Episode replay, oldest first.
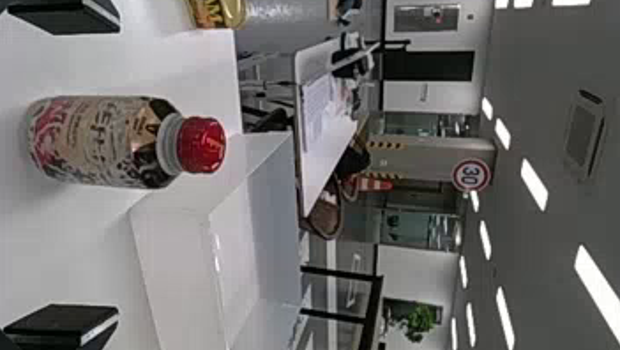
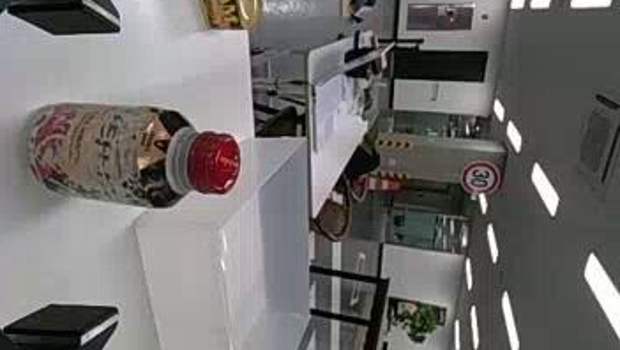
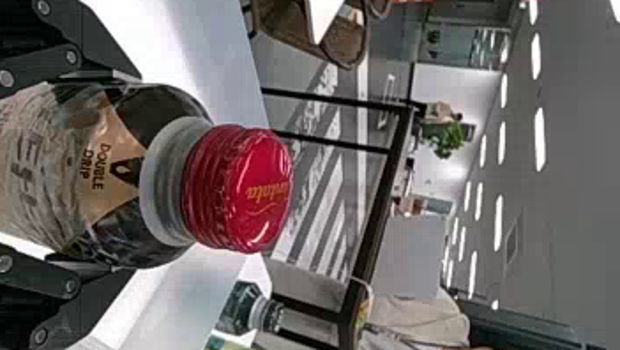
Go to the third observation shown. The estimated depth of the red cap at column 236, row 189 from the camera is 103 mm.
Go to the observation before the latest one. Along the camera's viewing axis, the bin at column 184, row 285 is 354 mm out.
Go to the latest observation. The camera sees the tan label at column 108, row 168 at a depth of 105 mm.
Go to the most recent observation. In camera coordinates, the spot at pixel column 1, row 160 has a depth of 116 mm.
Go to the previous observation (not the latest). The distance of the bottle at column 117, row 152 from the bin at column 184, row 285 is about 181 mm.
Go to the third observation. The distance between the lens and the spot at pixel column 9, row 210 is 123 mm.
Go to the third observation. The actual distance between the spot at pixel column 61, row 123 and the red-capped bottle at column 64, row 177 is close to 16 mm.
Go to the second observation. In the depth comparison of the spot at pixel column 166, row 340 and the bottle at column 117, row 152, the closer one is the bottle at column 117, row 152.
